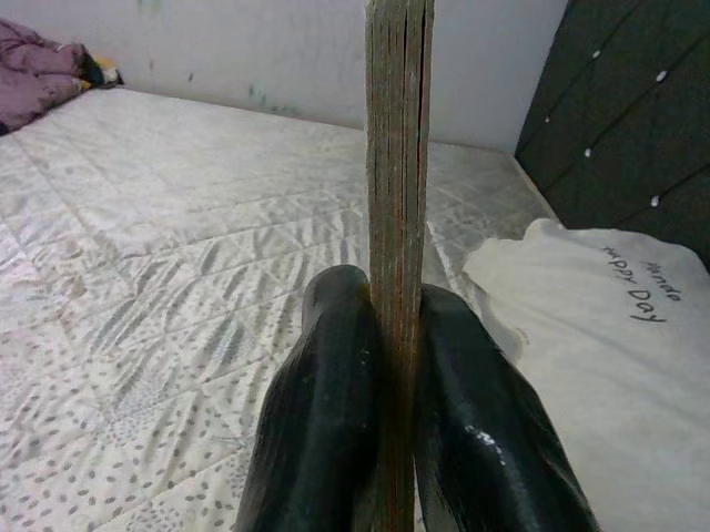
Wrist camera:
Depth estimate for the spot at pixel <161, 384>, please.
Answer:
~20.6 in.
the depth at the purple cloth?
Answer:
~46.8 in.
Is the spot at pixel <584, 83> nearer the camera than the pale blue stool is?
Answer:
Not in this picture.
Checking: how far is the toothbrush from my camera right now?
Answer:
No toothbrush visible.
